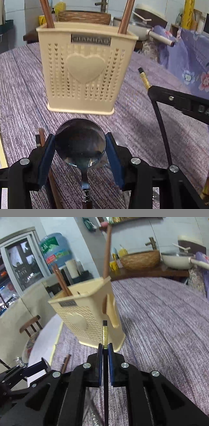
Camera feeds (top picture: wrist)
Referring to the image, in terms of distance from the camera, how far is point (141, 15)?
2.825ft

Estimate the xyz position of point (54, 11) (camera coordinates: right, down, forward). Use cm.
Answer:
(-38.2, -79.0, 85.5)

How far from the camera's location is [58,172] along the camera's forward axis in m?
0.160

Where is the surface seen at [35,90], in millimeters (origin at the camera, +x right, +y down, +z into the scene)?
(-158, -31, 274)

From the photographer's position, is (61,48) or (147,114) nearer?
(61,48)

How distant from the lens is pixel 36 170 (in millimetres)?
64

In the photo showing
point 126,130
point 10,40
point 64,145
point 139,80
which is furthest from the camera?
point 10,40

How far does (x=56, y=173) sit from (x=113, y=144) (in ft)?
0.368

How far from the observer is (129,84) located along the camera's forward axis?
1.183ft

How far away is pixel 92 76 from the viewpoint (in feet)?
0.649

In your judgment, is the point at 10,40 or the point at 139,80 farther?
the point at 10,40

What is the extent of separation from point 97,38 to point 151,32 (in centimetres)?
74.0

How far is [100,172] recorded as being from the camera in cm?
17.3

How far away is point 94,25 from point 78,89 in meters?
0.118

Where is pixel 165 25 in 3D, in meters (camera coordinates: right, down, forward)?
(0.552, -0.655, 0.910)

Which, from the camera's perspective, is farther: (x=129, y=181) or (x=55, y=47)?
(x=55, y=47)

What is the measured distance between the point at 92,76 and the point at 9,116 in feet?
0.567

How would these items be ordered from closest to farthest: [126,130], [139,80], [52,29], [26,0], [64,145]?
1. [64,145]
2. [52,29]
3. [126,130]
4. [139,80]
5. [26,0]

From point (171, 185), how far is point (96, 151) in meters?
0.067

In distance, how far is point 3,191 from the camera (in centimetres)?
11.1

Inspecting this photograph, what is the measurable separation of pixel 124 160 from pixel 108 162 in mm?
117

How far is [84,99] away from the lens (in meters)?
0.231

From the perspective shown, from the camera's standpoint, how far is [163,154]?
214 mm
